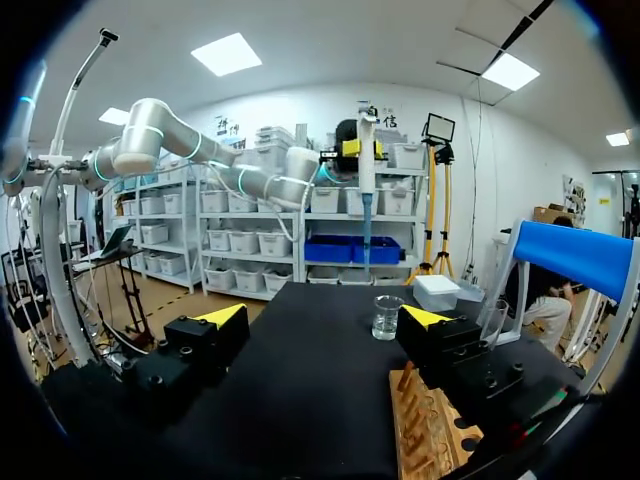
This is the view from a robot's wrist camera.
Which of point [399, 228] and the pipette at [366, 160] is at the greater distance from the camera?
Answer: Point [399, 228] is further.
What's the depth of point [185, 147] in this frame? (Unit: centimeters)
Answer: I'd estimate 45.9 centimeters.
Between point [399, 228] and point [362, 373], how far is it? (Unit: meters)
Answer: That's roughly 2.166 meters.
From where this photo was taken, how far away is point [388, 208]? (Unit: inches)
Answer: Close to 69.9 inches.
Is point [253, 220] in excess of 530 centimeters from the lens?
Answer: Nope
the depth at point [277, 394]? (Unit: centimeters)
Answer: 24.5 centimeters.
